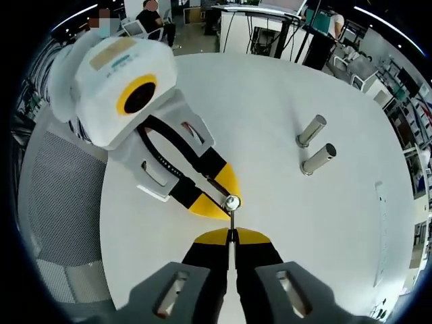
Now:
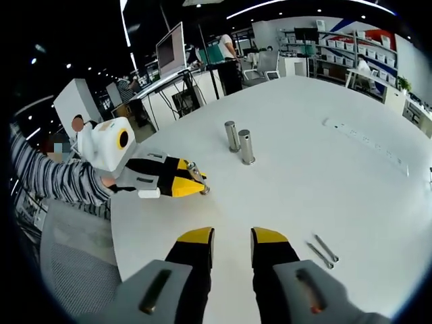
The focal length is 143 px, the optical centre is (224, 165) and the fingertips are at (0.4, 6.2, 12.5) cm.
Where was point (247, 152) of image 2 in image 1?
[315, 164]
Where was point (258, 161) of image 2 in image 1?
[314, 178]
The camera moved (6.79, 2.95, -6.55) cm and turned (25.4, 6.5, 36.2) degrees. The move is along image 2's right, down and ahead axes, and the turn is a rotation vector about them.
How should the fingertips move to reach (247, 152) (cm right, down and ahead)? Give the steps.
Same point in image 1: (315, 164)
Lens distortion: too large to triangulate
Depth by eye ≈ 24.9 cm
Right of the camera = (x − centre x) × depth / focal length = (247 − 224) × 24.9 / 143 = 4.0 cm
Down from the camera = (y − centre y) × depth / focal length = (152 − 165) × 24.9 / 143 = -2.3 cm
From the fingertips = (right, down, depth) − fingertips = (4.0, -2.3, 24.9) − (0.4, 6.2, 12.5) = (3.6, -8.5, 12.4) cm
Between the fingers? no
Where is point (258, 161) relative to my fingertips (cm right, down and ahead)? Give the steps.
Same point in image 1: (314, 178)
Lens distortion: too large to triangulate
Depth by eye ≈ 26.7 cm
Right of the camera ≈ 6.5 cm
Down from the camera ≈ -0.7 cm
From the fingertips = (right, down, depth) − fingertips = (6.5, -0.7, 26.7) − (0.4, 6.2, 12.5) = (6.1, -6.9, 14.2) cm
Between the fingers? no
